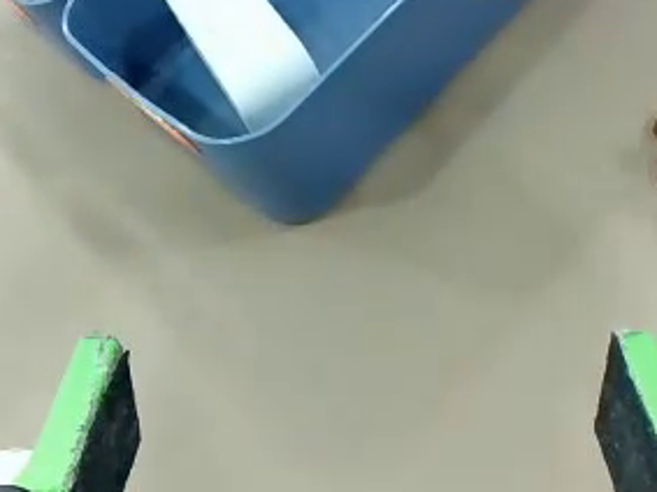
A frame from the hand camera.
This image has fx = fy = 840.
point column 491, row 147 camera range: 47.0 cm
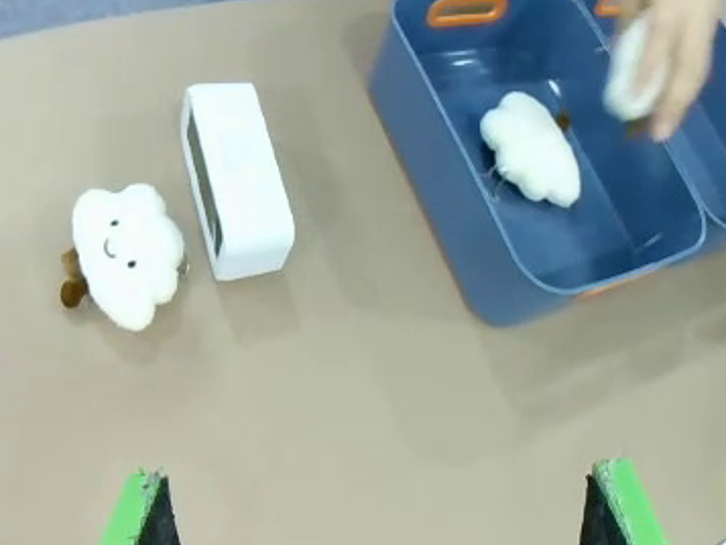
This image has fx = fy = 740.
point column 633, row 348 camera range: 60.6 cm
